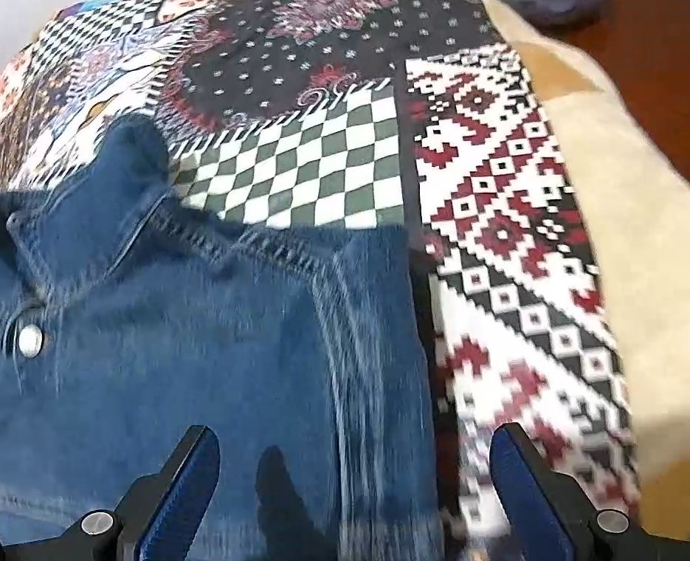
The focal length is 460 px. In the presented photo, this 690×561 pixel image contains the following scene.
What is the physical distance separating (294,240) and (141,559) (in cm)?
14.9

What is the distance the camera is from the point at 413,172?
0.200 meters

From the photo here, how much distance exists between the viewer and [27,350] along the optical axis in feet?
0.757

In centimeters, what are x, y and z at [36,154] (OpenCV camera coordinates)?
(-27.0, -11.4, 31.9)

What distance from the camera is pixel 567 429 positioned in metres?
0.130

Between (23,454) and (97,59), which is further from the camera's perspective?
(97,59)

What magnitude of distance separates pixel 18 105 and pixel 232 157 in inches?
17.83

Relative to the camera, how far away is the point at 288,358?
0.169 m

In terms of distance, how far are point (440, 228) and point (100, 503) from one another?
0.203 m

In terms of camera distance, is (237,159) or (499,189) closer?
(499,189)

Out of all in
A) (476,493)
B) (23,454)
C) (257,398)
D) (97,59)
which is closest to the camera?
(476,493)

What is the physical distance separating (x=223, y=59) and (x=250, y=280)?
215 millimetres

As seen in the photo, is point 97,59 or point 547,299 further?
point 97,59

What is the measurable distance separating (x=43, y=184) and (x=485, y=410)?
34.1 centimetres

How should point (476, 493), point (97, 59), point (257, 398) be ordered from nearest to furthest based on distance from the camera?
point (476, 493) < point (257, 398) < point (97, 59)

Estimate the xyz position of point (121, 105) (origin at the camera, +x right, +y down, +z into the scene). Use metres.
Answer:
(-0.176, -0.140, 0.308)

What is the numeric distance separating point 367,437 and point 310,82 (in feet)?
0.755

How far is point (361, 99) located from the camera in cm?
24.1

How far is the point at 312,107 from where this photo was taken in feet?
0.852

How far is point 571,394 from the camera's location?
0.135m

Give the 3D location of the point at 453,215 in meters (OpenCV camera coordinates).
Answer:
(0.045, -0.027, 0.182)

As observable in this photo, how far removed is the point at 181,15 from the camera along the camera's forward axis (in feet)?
1.449

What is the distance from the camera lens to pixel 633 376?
12.8cm
